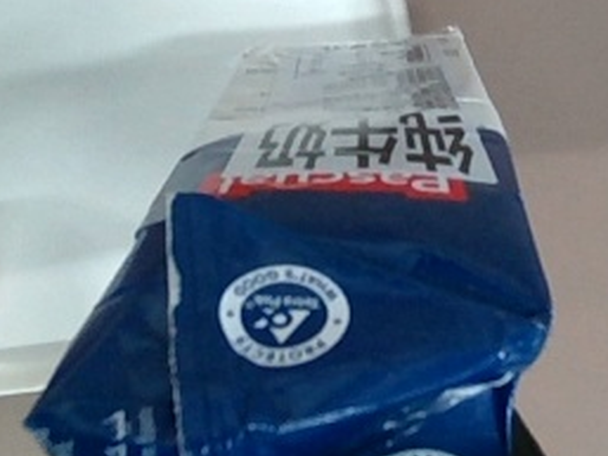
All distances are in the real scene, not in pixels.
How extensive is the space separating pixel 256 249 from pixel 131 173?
27.2 cm

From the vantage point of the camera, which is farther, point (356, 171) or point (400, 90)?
point (400, 90)

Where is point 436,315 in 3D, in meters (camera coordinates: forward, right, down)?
(0.128, 0.018, 0.012)

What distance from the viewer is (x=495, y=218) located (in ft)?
0.480

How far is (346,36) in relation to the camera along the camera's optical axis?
0.355m

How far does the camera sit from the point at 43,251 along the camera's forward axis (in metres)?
0.426

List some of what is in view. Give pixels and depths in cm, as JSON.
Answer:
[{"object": "tray", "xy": [107, 62], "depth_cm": 37.2}]

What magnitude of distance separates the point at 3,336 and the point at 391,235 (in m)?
0.353

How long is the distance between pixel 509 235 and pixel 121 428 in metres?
0.063

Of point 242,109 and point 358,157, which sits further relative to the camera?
point 242,109

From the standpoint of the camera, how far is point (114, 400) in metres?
0.121

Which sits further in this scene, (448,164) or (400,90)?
(400,90)

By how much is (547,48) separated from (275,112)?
18.4 centimetres

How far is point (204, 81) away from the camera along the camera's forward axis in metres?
0.371

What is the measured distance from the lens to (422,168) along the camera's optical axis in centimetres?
16.4

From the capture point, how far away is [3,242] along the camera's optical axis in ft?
1.397

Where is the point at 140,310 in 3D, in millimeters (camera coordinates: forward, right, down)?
(132, -22, 11)

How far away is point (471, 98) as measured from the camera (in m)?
0.207
